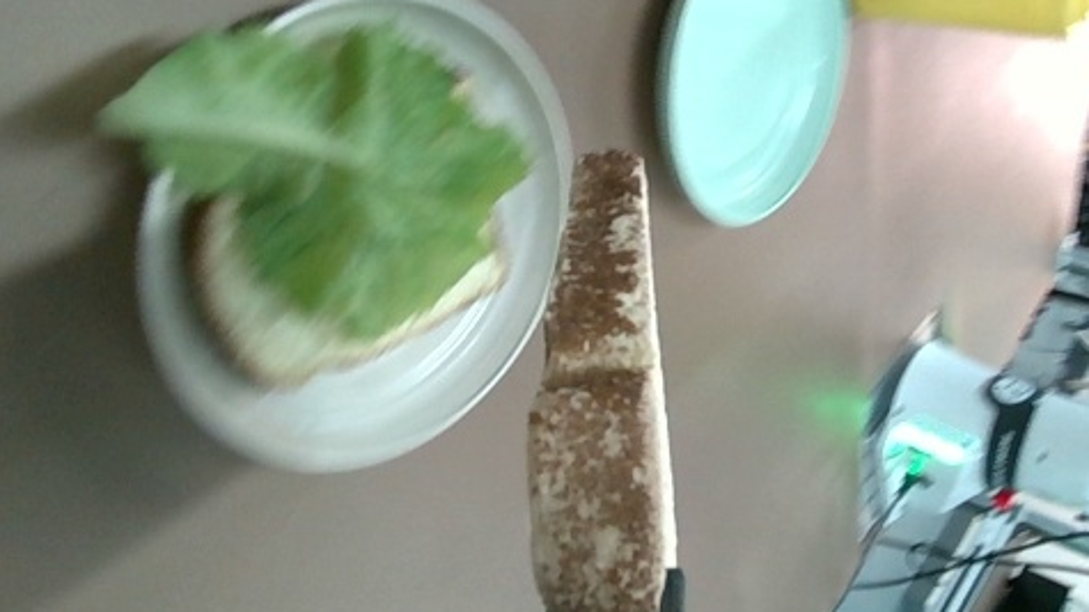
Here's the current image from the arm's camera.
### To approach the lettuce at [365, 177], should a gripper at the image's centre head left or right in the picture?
left

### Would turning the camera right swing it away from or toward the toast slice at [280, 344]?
away from

